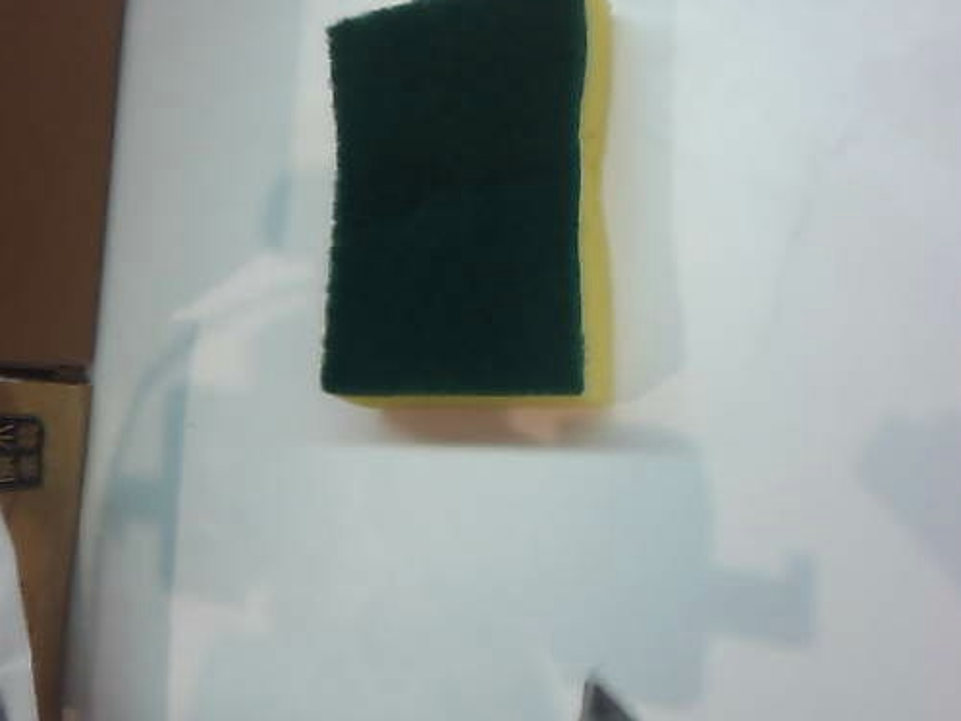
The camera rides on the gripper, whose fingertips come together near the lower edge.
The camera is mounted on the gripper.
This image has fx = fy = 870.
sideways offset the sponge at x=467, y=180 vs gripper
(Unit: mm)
right: 28 mm

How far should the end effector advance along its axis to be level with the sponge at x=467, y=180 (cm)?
about 14.5 cm

